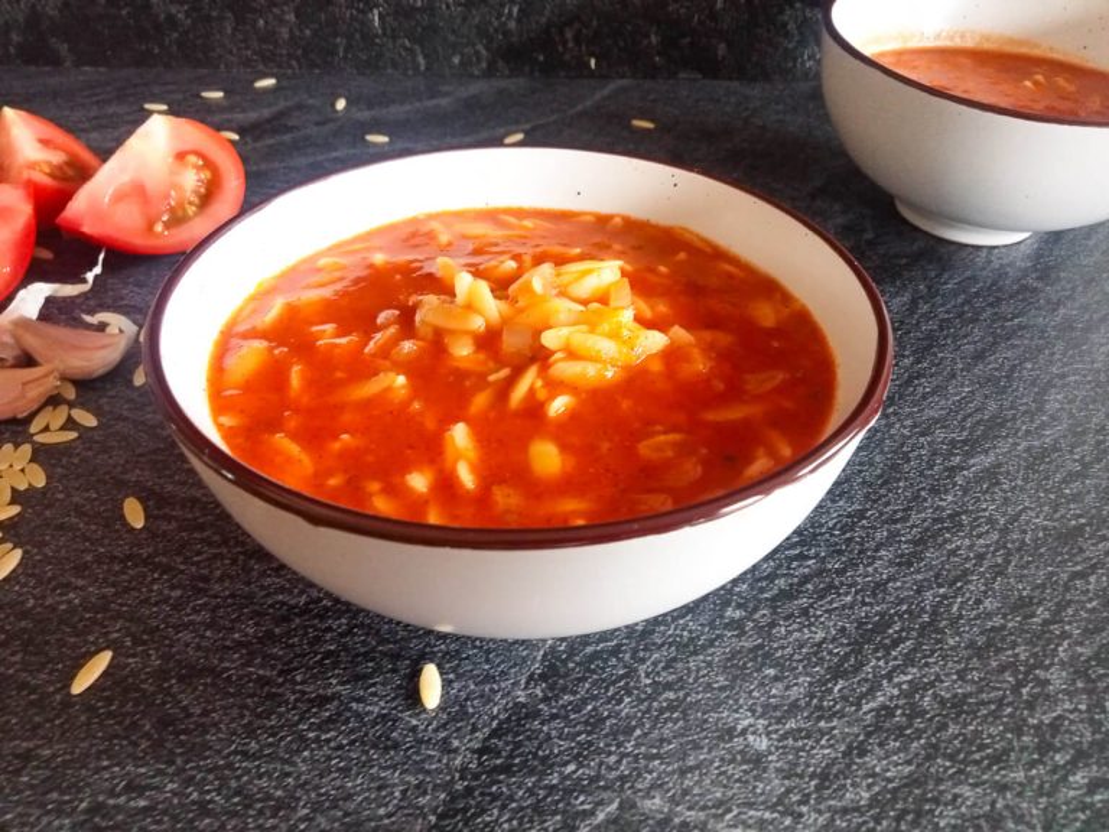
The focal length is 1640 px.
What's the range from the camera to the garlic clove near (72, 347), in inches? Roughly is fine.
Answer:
Approximately 16 inches.
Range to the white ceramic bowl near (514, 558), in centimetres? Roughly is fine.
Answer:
28 centimetres from the camera.
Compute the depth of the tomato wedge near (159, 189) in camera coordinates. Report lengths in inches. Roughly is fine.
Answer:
It's about 18 inches away.
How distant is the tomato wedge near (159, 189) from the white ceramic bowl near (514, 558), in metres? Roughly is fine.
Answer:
Looks like 0.22 metres.
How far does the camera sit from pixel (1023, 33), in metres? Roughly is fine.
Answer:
0.52 metres from the camera.
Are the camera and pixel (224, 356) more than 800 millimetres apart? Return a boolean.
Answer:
False
